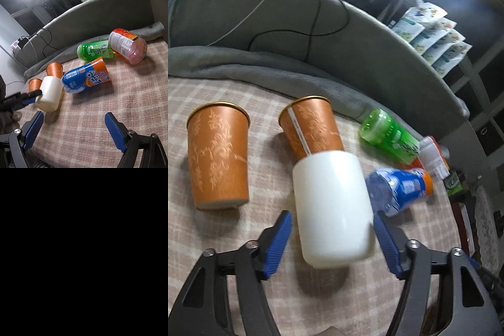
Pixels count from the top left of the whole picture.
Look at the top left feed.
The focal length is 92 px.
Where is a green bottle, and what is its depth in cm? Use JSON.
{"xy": [94, 51], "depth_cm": 26.7}
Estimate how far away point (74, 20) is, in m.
0.294
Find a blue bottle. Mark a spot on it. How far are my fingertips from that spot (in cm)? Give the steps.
Where the fingertips would meet: at (74, 113), depth ≈ 12.9 cm
Blue bottle: at (86, 80), depth ≈ 21.8 cm
Forward = object depth − fingertip depth = 21.8 − 12.9 = 8.9 cm
Right of the fingertips ≈ 3.0 cm
Down from the fingertips ≈ -5.5 cm
Straight-line distance = √(forward² + right² + down²) = √(8.9² + 3.0² + (-5.5)²) = 10.9 cm
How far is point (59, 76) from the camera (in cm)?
30.8
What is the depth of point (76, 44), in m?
0.365
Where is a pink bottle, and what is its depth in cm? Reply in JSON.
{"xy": [127, 45], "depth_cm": 16.9}
